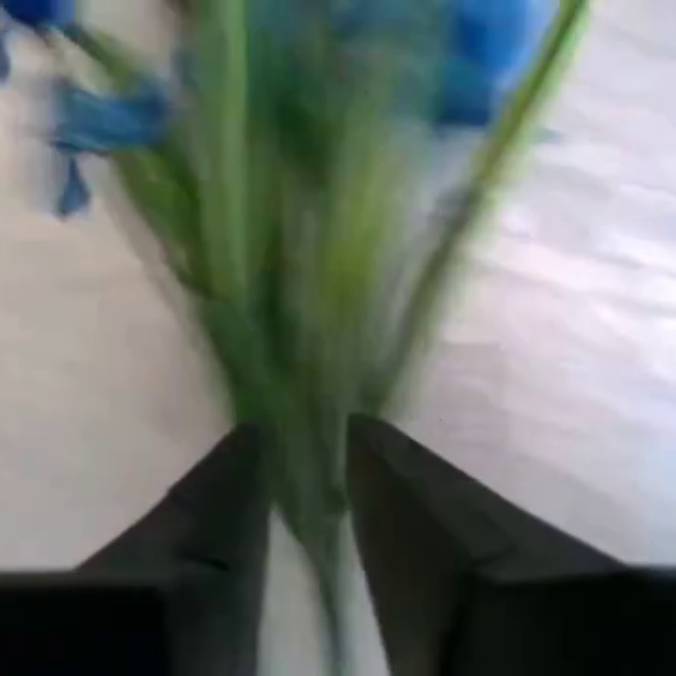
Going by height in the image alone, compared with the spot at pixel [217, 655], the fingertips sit higher.
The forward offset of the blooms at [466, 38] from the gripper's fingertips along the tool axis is 8.9 cm.
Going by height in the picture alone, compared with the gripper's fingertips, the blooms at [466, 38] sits higher.
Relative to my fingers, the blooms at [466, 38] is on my right.
